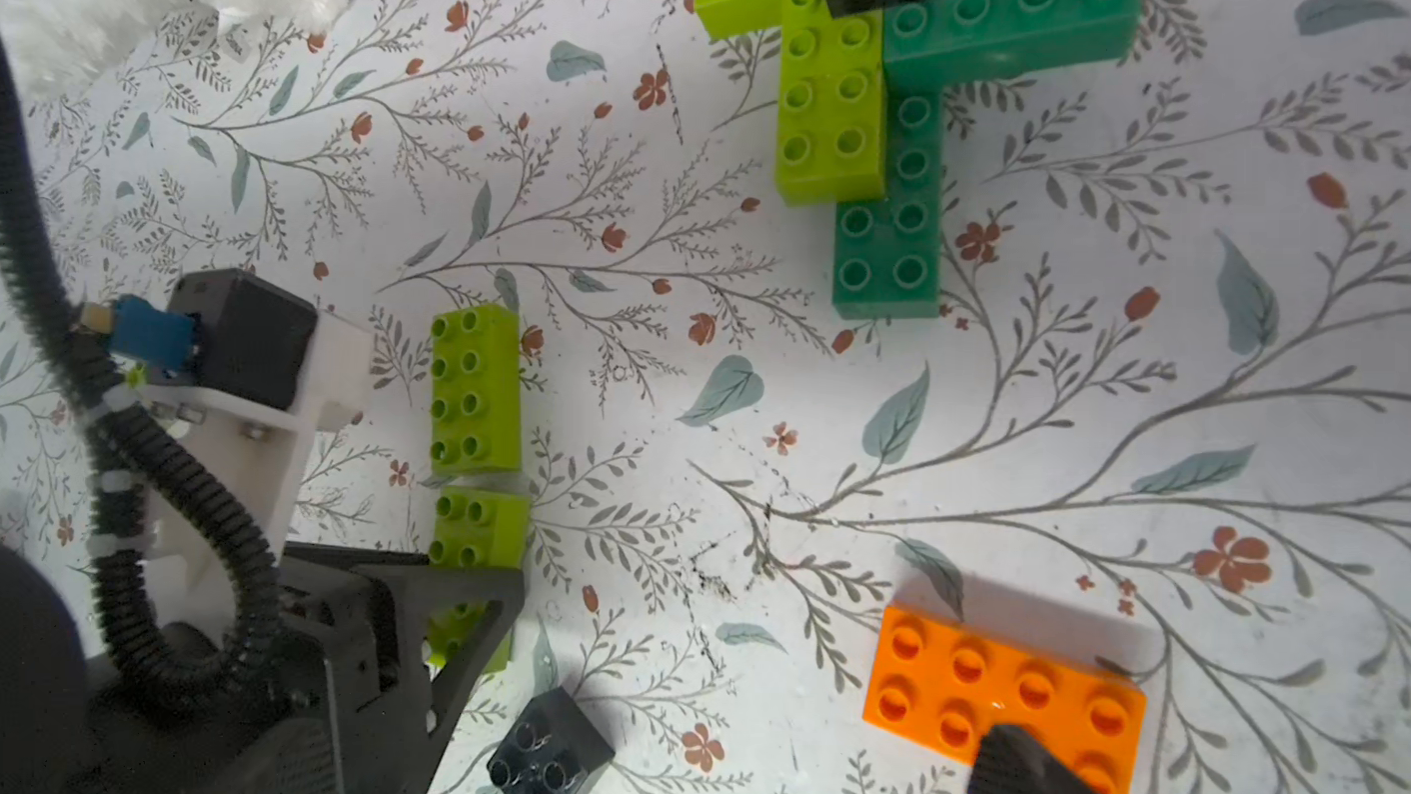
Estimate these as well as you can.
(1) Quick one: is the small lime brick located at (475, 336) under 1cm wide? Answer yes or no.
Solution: no
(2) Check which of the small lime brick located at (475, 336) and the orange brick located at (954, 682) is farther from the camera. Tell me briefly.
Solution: Probably the small lime brick.
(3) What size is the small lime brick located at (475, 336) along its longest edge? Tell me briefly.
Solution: Around 6.5cm, longest side.
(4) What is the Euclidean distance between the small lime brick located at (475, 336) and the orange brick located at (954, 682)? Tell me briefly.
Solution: About 20.6cm, straight-line.
